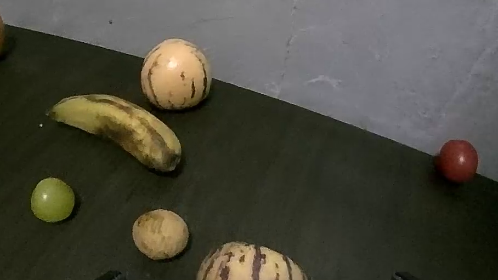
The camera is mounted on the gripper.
Given the red plum and the small tan fruit, return the one closer to the camera.
small tan fruit
which is deeper the dark table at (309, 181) or the green grape
dark table
Depth estimate for the spotted banana, please. In cm, please. Number only.
24.7
How broad is the small tan fruit? In cm, please. Number only.
2.9
